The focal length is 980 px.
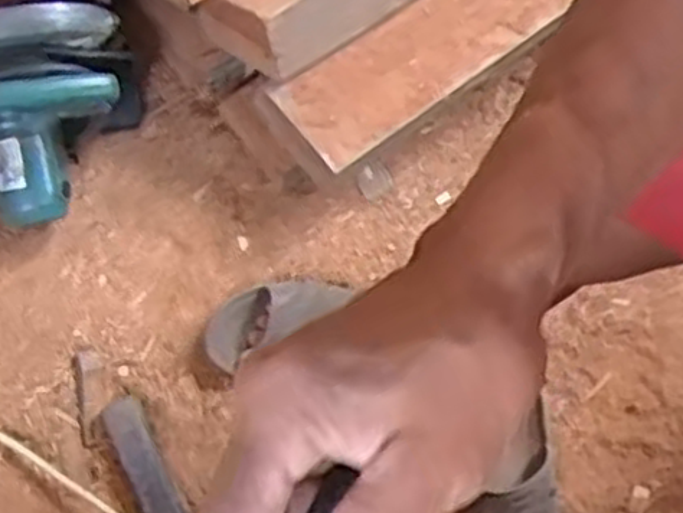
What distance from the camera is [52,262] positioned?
103.8cm

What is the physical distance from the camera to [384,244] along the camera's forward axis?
1.114 meters

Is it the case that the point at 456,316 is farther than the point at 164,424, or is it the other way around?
the point at 164,424

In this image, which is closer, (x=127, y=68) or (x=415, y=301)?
(x=415, y=301)

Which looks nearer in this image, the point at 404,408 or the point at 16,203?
the point at 404,408

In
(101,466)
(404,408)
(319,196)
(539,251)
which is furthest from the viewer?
(319,196)

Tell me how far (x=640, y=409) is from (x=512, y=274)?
864 mm

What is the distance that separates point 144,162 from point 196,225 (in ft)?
0.307

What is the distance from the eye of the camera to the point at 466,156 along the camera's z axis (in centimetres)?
121.4

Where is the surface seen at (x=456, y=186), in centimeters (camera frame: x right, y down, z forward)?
(13.5, -8.3, 119.4)

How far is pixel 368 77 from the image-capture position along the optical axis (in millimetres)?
1070

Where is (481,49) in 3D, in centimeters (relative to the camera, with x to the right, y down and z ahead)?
(15.3, -22.8, 111.7)

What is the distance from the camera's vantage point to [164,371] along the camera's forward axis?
3.399 feet

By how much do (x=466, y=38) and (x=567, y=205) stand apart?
0.823 metres

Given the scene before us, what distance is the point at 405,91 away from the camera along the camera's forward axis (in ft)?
3.520

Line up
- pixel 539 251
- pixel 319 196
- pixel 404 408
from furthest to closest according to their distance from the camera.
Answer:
pixel 319 196 > pixel 539 251 > pixel 404 408

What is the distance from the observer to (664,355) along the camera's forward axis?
1.150 metres

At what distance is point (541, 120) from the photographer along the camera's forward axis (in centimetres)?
33.8

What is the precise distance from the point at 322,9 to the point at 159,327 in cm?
37.5

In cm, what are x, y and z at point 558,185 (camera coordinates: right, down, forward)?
(6.9, -2.3, 32.4)

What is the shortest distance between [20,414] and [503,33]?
66.8 centimetres

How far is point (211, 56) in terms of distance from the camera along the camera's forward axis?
1.114 metres

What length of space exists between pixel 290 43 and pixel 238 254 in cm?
23.4
